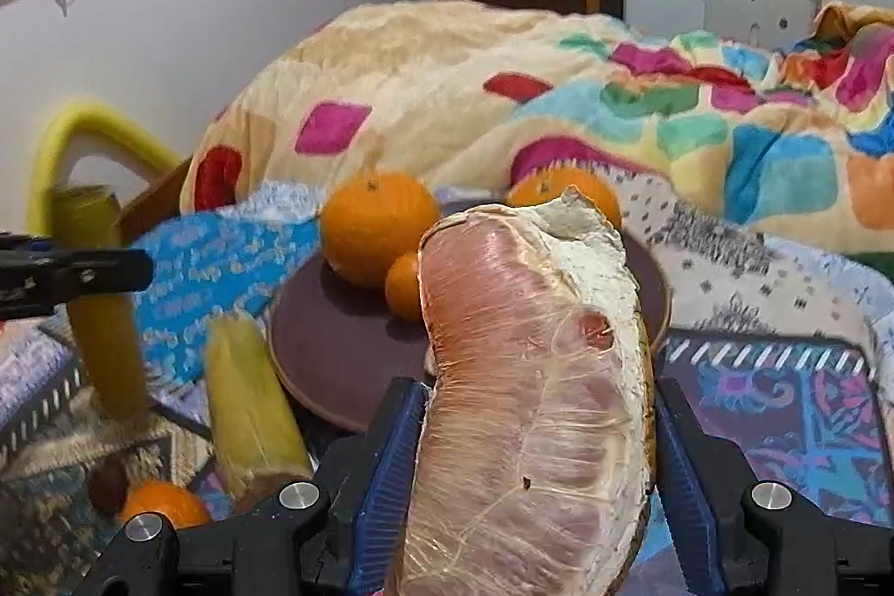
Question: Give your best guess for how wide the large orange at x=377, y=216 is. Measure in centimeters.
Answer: 6.4 cm, roughly.

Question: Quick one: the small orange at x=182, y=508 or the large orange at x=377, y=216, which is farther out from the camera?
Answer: The large orange sits farther back.

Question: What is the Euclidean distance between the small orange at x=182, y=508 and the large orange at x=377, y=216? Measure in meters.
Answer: It's about 0.164 m.

